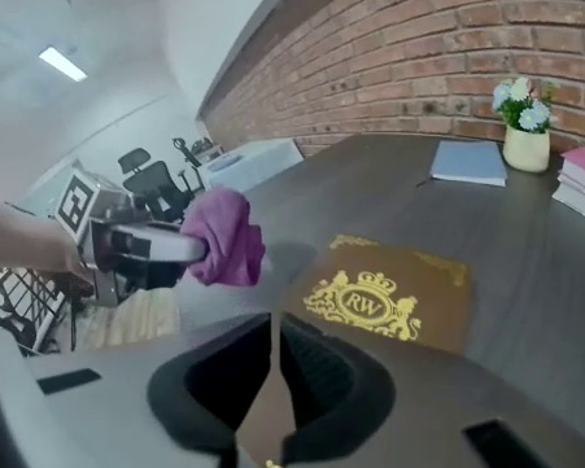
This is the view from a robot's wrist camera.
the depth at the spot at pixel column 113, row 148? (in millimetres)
2621 millimetres.
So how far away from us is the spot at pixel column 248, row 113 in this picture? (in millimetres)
1487 millimetres.
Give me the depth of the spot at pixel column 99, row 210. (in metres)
0.149 metres.
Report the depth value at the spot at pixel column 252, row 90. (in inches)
47.4 inches.
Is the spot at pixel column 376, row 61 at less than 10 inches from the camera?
No.
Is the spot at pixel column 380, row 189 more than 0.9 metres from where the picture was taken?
No.
